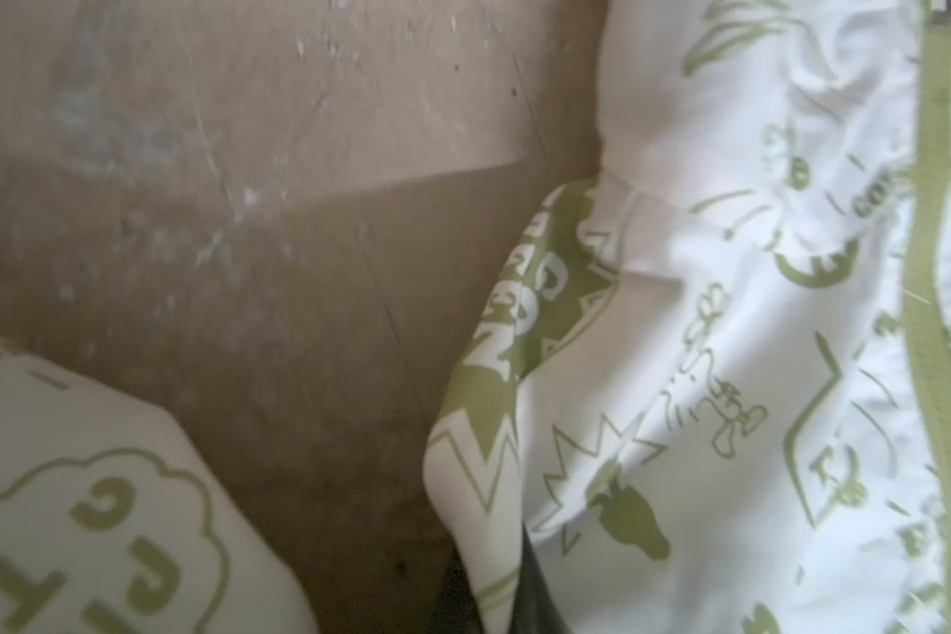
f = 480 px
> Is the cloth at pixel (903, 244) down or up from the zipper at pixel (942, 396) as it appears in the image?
up
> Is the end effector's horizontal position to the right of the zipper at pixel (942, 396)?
no
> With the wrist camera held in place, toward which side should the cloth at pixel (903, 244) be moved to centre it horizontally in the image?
left
